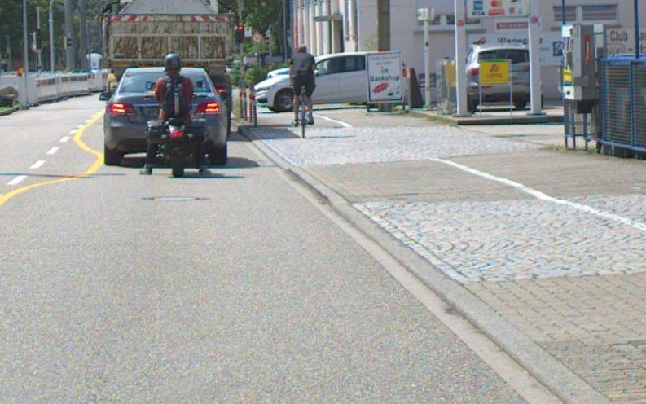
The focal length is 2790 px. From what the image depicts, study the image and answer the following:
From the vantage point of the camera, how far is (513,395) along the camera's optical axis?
42.6 feet

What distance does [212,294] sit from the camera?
1809 centimetres

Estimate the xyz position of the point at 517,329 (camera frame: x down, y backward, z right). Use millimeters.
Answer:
(700, -15552, 1074)

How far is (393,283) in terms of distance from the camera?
18917mm

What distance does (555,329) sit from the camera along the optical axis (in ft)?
50.9

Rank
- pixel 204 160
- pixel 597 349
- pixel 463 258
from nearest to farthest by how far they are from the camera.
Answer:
1. pixel 597 349
2. pixel 463 258
3. pixel 204 160

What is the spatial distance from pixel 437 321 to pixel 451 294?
1900mm

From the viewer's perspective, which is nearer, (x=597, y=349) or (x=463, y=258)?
(x=597, y=349)

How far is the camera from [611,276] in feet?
60.9

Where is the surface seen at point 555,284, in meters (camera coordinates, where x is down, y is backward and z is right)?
(0.53, -18.24, 1.50)

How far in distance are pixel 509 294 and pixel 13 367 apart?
4734mm

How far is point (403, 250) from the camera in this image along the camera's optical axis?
22.2 m

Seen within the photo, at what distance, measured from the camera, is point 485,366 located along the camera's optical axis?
14.1 m

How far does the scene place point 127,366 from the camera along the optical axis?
548 inches

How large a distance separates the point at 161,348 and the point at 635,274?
15.4 feet

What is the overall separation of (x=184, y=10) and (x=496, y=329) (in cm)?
4431

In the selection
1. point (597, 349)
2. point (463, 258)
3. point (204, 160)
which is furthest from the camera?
point (204, 160)

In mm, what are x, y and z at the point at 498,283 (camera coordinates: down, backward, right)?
(533, -18414, 1153)

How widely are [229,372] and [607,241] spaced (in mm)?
8228

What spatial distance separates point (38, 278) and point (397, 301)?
109 inches

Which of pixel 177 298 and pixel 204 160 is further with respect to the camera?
pixel 204 160

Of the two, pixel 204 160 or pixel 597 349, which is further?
pixel 204 160

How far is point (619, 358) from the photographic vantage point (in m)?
14.1
